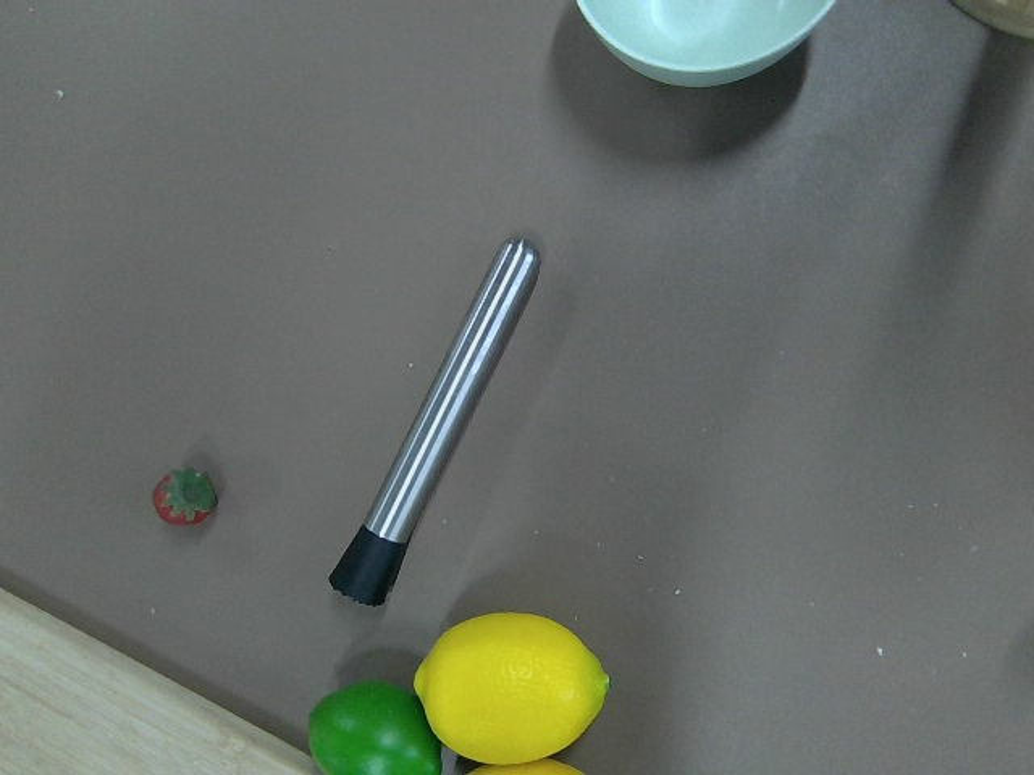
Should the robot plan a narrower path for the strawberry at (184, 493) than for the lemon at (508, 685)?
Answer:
yes
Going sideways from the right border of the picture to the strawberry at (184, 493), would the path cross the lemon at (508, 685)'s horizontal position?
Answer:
yes
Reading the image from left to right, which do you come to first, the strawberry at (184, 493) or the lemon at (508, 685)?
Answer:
the strawberry
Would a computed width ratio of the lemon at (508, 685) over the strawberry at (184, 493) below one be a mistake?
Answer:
yes
